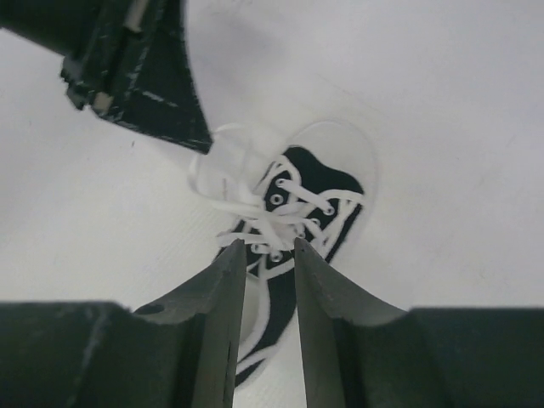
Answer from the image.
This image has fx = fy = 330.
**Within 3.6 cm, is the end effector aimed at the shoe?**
no

